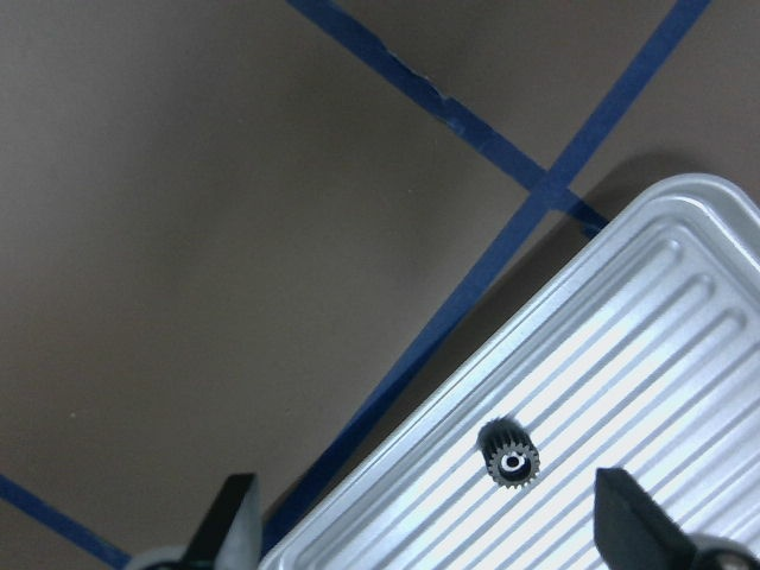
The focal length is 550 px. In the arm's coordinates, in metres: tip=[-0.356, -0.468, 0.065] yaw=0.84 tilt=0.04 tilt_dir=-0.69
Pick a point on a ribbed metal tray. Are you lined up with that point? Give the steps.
Ribbed metal tray: at (626, 367)
Where the gripper would land: (410, 395)
Gap right in the image ≈ 0.089 m
Gap up in the image ≈ 0.011 m
Image right, in the arm's axes = (cos(yaw), sin(yaw)) = (cos(0.84), sin(0.84)) = (0.667, 0.745)
Image up, in the arm's axes = (-sin(yaw), cos(yaw)) = (-0.745, 0.667)
Move = gap right × image right + gap up × image up = 0.089 × (0.667, 0.745) + 0.011 × (-0.745, 0.667) = (0.051, 0.074) m
New position = tip + move = (-0.356, -0.468) + (0.051, 0.074) = (-0.305, -0.394) m
Length of the move = √(0.051² + 0.074²) = 0.090 m
Lined up (within 0.02 m)? 0.090 ≥ 0.02, so no
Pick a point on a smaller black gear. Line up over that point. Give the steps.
Smaller black gear: at (511, 454)
Where the gripper would land: (410, 395)
Gap right in the image ≈ 0.042 m
Gap up in the image ≈ -0.024 m
Image right, in the arm's axes = (cos(yaw), sin(yaw)) = (cos(0.84), sin(0.84)) = (0.667, 0.745)
Image up, in the arm's axes = (-sin(yaw), cos(yaw)) = (-0.745, 0.667)
Move = gap right × image right + gap up × image up = 0.042 × (0.667, 0.745) + (-0.024) × (-0.745, 0.667) = (0.046, 0.015) m
New position = tip + move = (-0.356, -0.468) + (0.046, 0.015) = (-0.310, -0.453) m
Length of the move = √(0.046² + 0.015²) = 0.048 m
Lined up before moving (within 0.02 m)? 0.048 ≥ 0.02, so no
